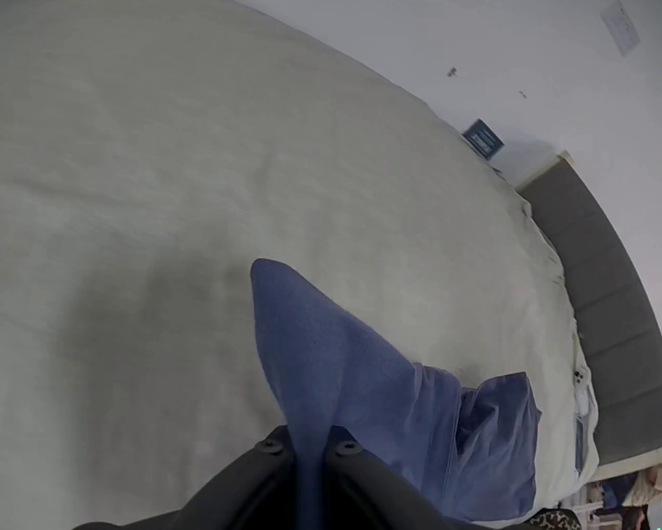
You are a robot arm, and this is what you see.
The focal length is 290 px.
* **nearer of point x=149, y=296 and point x=376, y=75:** point x=149, y=296
* **estimated depth of point x=138, y=135:** 21.6 cm
* **nearest pick (point x=212, y=233, point x=212, y=498):** point x=212, y=498
* **point x=254, y=466 camera range:** 7.0 cm
